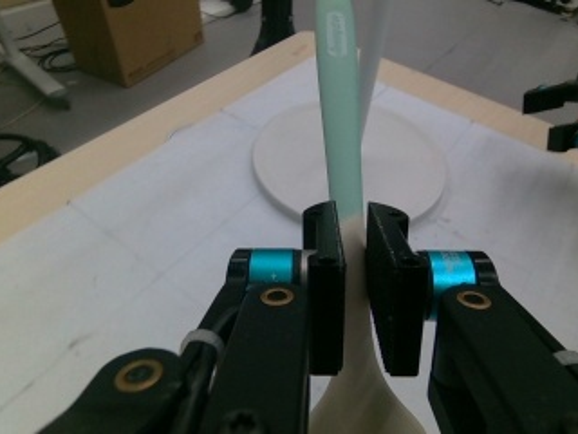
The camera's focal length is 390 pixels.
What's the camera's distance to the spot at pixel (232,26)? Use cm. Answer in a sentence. The distance between the lens and the spot at pixel (232,26) is 213.6 cm.
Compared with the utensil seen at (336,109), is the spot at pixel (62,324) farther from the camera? yes
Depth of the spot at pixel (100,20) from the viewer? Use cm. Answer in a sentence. Relative to the camera, the spot at pixel (100,20) sits at a depth of 149.8 cm.
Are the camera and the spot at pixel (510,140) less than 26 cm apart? no
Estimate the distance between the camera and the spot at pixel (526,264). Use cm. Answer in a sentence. The camera depth at the spot at pixel (526,264) is 34.7 cm.
